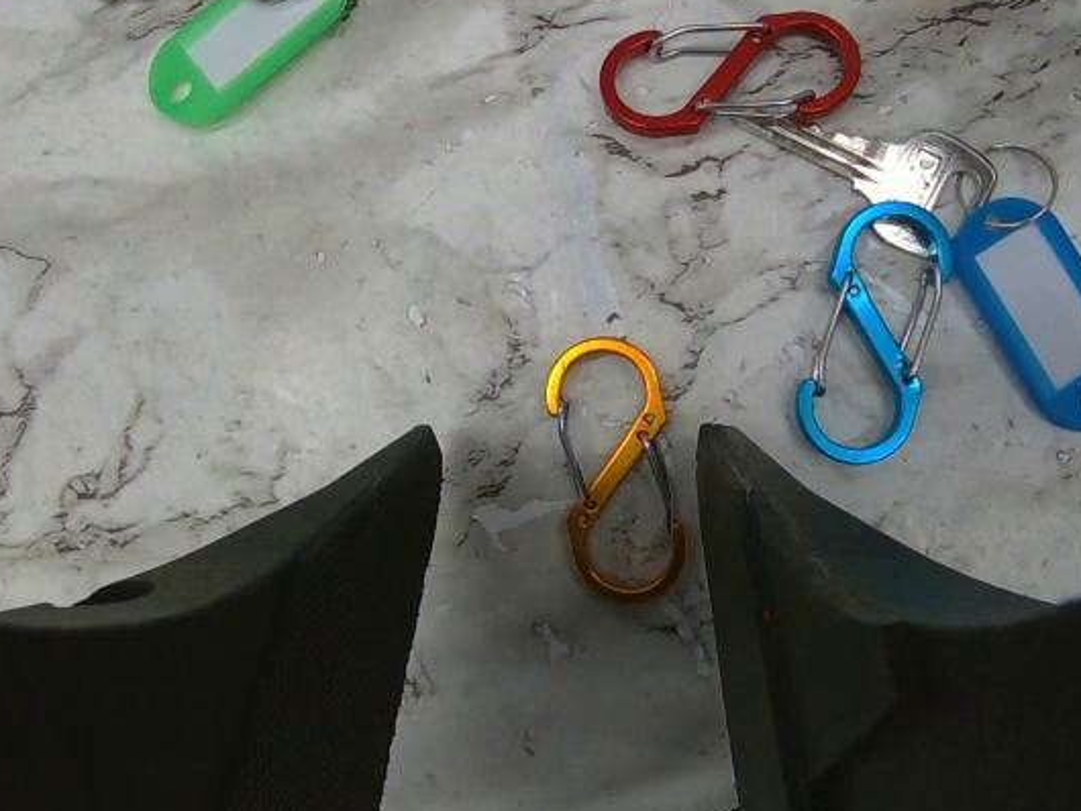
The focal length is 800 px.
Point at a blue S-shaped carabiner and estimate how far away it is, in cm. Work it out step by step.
Position in the image: (896, 355)
Endpoints: (841, 462), (909, 204)
Size in the image = √((909 - 841)² + (462 - 204)²) = 267 px
Actual size ≈ 5.1 cm
Distance = focal length × actual size / size in the image = 800 × 5.1 / 267 = 15.3 cm
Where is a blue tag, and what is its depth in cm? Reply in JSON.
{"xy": [1041, 302], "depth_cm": 15.2}
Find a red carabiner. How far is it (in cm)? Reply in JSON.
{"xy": [796, 23], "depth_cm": 15.7}
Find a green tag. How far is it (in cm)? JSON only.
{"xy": [239, 43], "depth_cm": 16.4}
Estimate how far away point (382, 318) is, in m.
0.16
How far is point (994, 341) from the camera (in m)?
0.15
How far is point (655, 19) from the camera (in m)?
0.16
